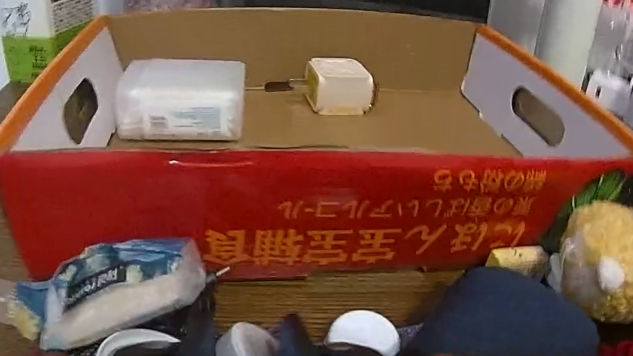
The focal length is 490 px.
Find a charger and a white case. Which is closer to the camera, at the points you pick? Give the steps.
Charger: pixel (340, 87), depth ≈ 34.1 cm
White case: pixel (181, 100), depth ≈ 29.9 cm
Comparison: 29.9 < 34.1
Closer: white case
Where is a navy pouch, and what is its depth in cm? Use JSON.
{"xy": [501, 336], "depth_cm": 14.3}
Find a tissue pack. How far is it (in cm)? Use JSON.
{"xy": [120, 291], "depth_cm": 15.9}
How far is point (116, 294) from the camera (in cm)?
15.9
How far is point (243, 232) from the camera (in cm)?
19.5
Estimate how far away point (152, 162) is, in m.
0.172
